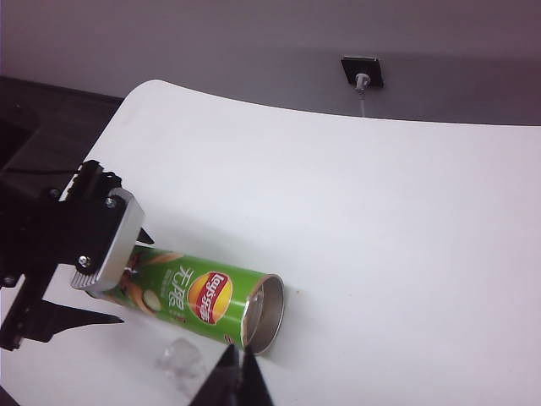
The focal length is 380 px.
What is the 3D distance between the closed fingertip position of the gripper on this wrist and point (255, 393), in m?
0.02

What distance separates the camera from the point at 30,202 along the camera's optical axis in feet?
1.00

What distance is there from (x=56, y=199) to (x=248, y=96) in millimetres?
976

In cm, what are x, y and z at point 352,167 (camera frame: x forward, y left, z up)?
(41.9, -8.4, 3.8)

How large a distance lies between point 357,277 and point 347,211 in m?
0.07

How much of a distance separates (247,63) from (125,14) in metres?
0.41

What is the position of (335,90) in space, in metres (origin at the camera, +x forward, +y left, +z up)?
(1.021, -0.159, 0.294)

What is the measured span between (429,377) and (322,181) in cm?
21.3

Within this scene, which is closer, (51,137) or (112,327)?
(112,327)

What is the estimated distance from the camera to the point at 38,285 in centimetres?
30.6

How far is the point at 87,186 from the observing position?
34.4 cm

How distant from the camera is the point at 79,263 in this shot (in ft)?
0.93

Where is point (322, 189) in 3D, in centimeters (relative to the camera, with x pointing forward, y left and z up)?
(42.1, -5.2, 1.4)

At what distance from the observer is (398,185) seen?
388 millimetres

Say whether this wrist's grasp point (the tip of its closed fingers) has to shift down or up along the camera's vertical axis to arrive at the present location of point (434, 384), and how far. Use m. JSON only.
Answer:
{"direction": "down", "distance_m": 0.104}

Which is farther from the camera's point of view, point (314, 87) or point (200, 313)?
point (314, 87)

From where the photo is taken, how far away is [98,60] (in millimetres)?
1548

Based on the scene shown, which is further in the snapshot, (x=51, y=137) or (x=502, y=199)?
(x=51, y=137)

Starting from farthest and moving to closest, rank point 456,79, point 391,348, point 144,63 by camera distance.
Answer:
point 144,63, point 456,79, point 391,348

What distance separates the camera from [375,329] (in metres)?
0.33

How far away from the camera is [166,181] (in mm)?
519

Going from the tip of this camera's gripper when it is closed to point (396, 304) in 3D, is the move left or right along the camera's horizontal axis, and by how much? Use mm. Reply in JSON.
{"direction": "right", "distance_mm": 114}

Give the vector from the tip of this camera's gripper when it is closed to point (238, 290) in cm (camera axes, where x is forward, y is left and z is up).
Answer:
(22.1, 2.1, -3.6)

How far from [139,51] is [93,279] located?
1229mm

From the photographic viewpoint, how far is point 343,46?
2.846 ft

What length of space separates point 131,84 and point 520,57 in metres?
1.40

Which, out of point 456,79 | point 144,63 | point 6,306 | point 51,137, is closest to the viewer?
point 6,306
